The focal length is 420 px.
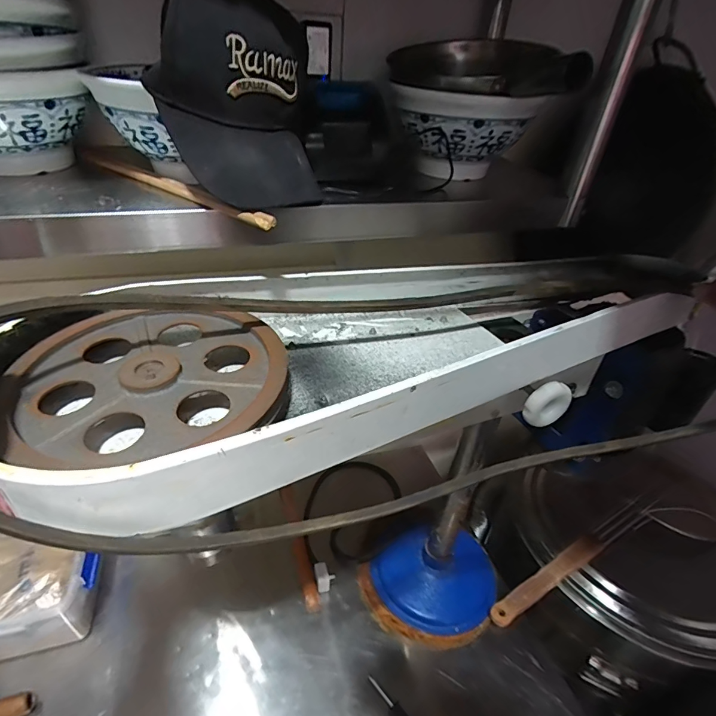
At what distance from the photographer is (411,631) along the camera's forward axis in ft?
2.33

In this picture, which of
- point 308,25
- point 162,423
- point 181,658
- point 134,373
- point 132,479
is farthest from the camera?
point 181,658

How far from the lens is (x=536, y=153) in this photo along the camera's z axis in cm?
63.8

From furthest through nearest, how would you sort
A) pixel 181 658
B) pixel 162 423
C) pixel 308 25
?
1. pixel 181 658
2. pixel 308 25
3. pixel 162 423

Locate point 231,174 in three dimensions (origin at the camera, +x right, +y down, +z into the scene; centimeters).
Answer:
(-12.2, -17.2, 40.5)

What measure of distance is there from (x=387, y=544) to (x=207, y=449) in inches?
25.97

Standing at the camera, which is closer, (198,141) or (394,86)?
(198,141)

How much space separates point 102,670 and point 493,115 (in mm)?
1003

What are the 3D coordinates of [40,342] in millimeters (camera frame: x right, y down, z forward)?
(-290, -12, 369)

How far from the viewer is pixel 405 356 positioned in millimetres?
460

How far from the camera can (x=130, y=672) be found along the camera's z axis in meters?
0.63

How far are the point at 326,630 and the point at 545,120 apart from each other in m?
0.87

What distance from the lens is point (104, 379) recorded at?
0.35 meters

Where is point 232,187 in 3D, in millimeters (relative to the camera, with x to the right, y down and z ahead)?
(-121, -161, 406)

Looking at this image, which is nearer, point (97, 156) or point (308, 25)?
point (97, 156)

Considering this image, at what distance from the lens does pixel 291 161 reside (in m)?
0.44

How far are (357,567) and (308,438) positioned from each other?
2.041ft

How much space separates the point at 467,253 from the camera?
2.121 feet

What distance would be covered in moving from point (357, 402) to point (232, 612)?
0.63 m

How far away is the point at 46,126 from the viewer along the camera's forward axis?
1.501 feet

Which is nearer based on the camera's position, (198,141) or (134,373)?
(134,373)

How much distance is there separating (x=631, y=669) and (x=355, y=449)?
821 millimetres

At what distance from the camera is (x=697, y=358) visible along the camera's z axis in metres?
0.61
